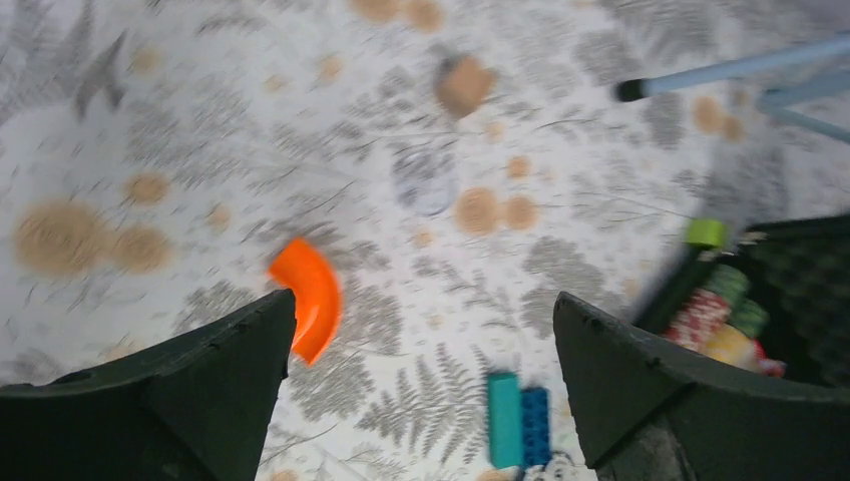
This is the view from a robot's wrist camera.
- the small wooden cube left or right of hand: Right.
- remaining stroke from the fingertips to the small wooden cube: 21.1 centimeters.
